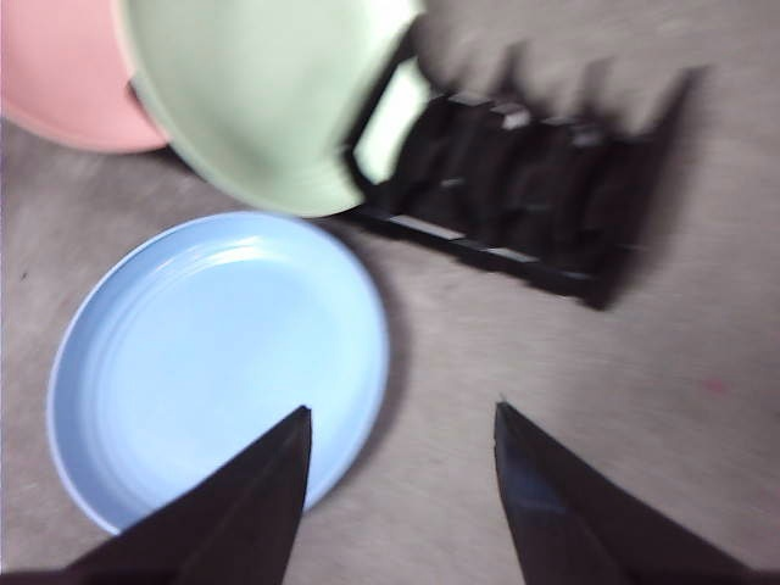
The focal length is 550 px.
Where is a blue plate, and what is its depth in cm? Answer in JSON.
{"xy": [241, 317], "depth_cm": 35.2}
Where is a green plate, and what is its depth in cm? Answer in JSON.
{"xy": [256, 85], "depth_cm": 32.9}
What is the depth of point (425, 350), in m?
0.336
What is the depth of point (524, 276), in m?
0.337
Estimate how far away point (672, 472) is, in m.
0.291
